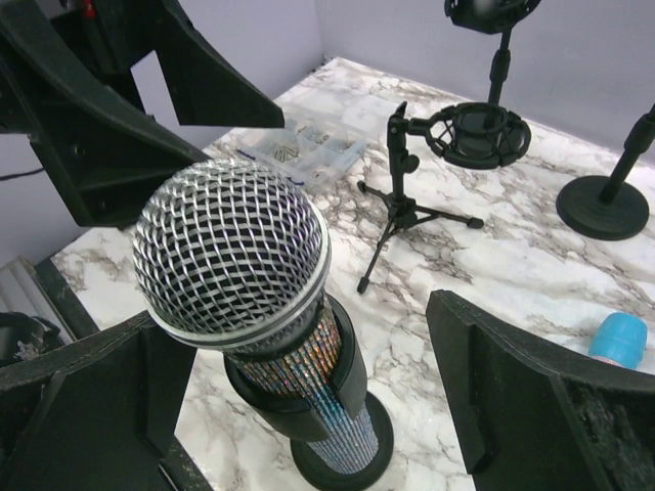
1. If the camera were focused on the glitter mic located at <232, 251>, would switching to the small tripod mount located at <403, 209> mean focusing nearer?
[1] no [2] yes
[1] no
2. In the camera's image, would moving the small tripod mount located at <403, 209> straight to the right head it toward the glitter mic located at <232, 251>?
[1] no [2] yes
[1] no
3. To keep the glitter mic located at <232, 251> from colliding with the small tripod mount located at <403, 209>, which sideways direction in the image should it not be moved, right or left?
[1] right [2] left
[1] right
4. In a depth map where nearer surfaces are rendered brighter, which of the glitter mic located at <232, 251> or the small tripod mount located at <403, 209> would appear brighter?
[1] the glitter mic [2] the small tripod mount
[1] the glitter mic
